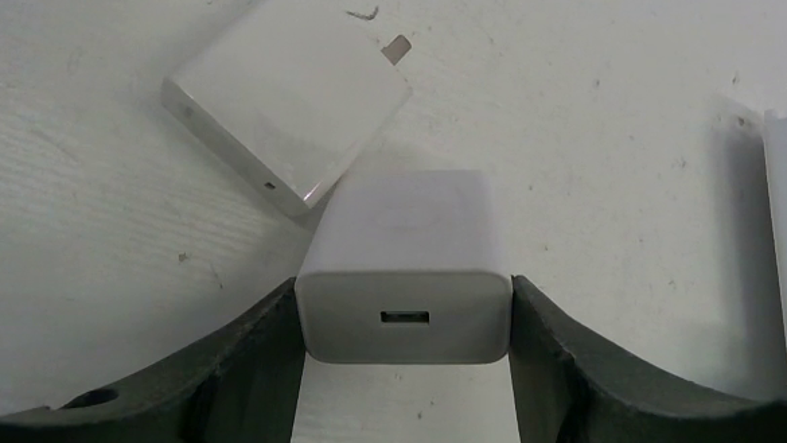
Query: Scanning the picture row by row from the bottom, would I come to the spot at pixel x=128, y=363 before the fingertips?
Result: Yes.
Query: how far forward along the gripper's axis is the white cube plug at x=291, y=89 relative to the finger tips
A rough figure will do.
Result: 0.05 m from the fingertips.
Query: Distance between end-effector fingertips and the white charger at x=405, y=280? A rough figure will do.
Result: approx 0.02 m
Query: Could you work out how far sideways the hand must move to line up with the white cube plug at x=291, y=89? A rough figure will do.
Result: About 0.04 m to the left, I think.
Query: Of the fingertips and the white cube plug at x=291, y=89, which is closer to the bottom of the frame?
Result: The fingertips are nearer the bottom of the frame than the white cube plug at x=291, y=89.
